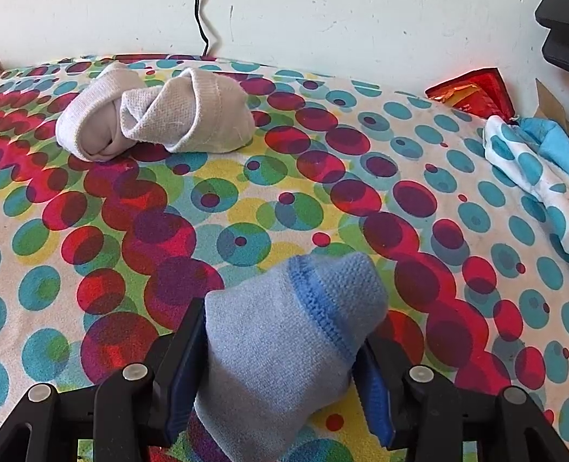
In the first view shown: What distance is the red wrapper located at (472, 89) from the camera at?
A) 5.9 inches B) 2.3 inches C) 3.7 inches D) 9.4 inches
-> D
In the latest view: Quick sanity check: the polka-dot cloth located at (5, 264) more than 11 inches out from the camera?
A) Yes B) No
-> B
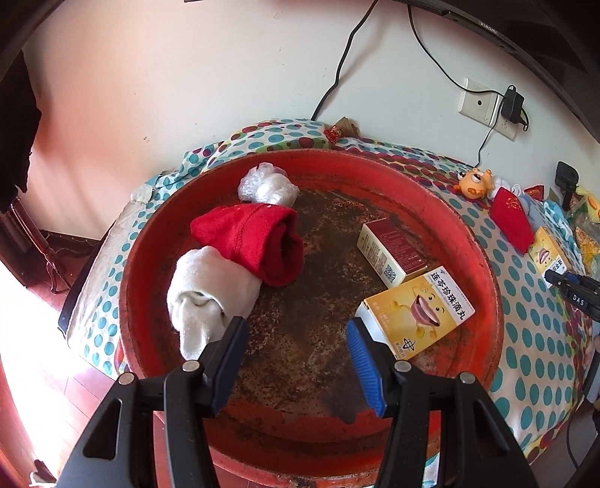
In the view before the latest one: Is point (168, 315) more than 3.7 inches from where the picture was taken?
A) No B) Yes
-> B
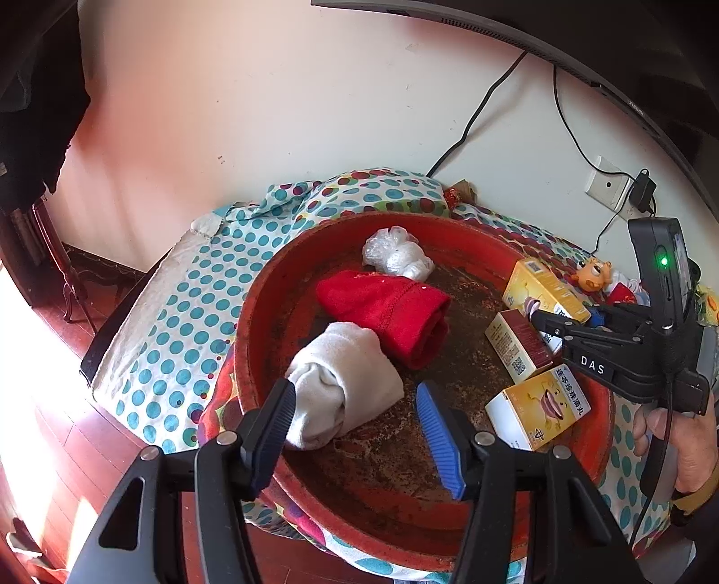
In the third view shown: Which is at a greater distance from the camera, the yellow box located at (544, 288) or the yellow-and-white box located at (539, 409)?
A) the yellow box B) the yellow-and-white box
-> A
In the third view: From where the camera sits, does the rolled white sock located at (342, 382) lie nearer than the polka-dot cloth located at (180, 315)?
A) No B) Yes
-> B
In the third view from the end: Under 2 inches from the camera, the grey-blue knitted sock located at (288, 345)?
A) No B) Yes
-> A
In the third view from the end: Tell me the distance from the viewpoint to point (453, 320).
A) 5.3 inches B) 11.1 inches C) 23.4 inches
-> A
